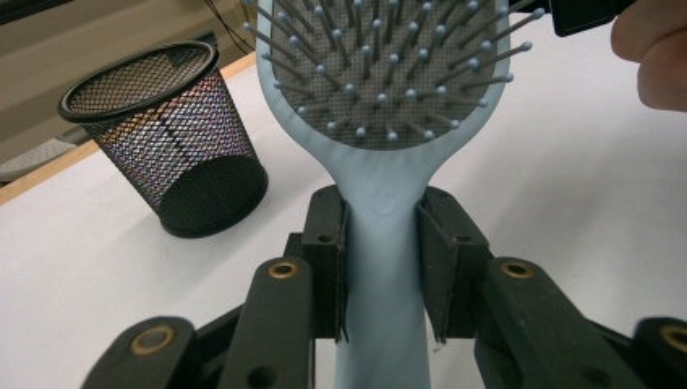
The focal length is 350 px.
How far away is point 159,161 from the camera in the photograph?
0.19m

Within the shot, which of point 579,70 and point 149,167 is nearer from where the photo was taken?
point 149,167

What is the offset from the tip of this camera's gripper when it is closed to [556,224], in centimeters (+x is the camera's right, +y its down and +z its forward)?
(10.3, 0.8, 7.2)

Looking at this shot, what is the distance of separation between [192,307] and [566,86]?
1.015 feet

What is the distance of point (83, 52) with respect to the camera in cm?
113.2

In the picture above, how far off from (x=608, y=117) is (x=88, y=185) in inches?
16.57

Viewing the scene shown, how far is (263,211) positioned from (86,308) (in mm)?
119

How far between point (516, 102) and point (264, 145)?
0.21 meters

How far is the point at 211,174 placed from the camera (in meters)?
0.21

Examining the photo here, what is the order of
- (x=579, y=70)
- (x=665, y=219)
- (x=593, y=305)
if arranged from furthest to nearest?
(x=579, y=70) → (x=665, y=219) → (x=593, y=305)

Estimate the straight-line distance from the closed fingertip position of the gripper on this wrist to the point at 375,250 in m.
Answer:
0.03

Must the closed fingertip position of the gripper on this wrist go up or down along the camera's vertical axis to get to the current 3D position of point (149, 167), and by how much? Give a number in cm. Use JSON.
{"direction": "up", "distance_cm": 2.3}

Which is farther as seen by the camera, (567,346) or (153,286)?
(153,286)

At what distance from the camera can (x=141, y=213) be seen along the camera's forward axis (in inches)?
10.53

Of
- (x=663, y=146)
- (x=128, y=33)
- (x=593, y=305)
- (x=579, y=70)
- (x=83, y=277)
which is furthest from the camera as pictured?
(x=128, y=33)

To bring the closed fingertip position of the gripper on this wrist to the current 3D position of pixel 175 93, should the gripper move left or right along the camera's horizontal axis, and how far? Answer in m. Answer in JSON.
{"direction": "left", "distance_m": 0.095}

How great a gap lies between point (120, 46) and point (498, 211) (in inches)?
55.73

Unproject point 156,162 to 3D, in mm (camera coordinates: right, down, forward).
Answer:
(-105, -18, 195)

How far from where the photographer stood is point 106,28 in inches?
45.23

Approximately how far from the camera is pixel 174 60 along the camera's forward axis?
23.0cm

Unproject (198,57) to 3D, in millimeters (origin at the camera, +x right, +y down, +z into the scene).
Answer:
(-92, -87, 221)

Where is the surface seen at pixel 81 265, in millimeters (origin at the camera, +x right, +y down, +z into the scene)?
(-180, 48, 239)

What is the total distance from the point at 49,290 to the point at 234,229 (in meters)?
0.13

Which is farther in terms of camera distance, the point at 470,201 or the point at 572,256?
the point at 470,201

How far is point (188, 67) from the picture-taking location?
227 millimetres

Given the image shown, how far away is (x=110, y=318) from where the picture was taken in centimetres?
20.1

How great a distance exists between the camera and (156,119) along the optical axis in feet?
0.59
